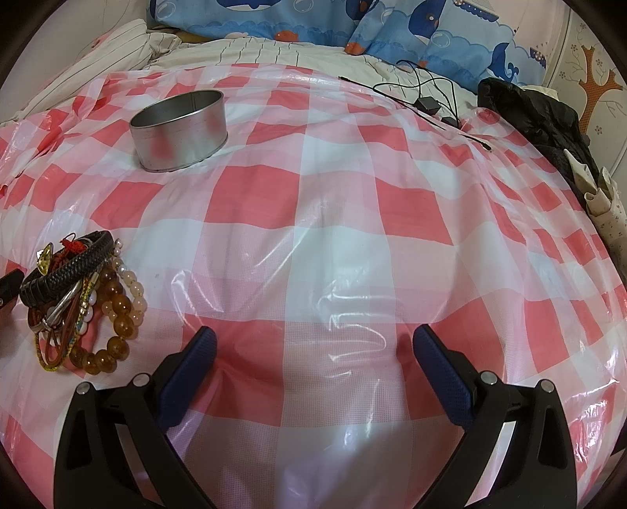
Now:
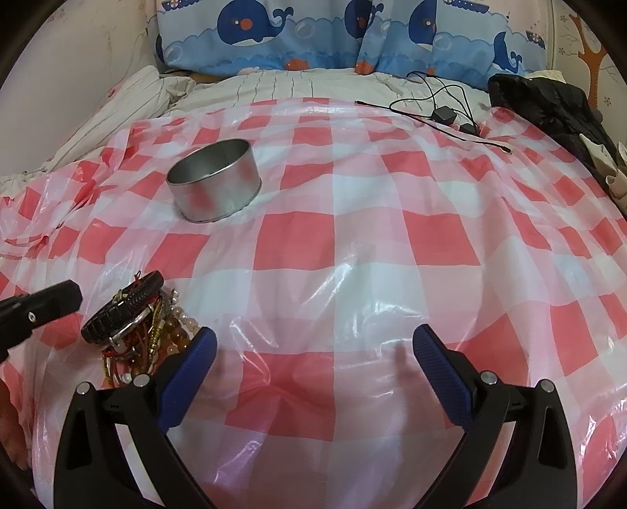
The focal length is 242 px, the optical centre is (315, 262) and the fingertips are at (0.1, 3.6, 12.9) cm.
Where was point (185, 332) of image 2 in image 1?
[122, 287]
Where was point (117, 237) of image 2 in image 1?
[70, 183]
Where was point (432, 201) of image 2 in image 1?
[407, 176]
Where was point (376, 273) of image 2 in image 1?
[340, 238]
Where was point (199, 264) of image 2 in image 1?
[148, 212]
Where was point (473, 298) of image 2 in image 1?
[445, 277]
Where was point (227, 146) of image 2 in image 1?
[198, 96]
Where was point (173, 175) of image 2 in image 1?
[137, 119]
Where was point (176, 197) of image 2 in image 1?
[137, 144]
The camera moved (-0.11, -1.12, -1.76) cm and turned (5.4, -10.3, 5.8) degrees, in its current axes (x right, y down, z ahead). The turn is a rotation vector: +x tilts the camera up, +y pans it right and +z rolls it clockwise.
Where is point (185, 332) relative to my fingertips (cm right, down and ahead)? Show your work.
In image 1: (122, 287)
Lens distortion: too large to triangulate
Depth ≈ 13.5 cm
Right of the camera ≈ -8.3 cm
Down from the camera ≈ 4.5 cm
From the fingertips = (right, down, depth) - fingertips = (-8.3, 4.5, 13.5) - (0.1, 3.6, 12.9) = (-8.4, 0.9, 0.6) cm
Between the fingers? no
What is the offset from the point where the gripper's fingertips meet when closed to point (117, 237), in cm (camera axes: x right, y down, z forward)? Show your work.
In image 1: (70, 183)
Lens distortion: too large to triangulate
Depth ≈ 19.2 cm
Right of the camera ≈ -21.1 cm
Down from the camera ≈ -2.7 cm
From the fingertips = (right, down, depth) - fingertips = (-21.1, -2.7, 19.2) - (0.1, 3.6, 12.9) = (-21.2, -6.3, 6.3) cm
Between the fingers? no
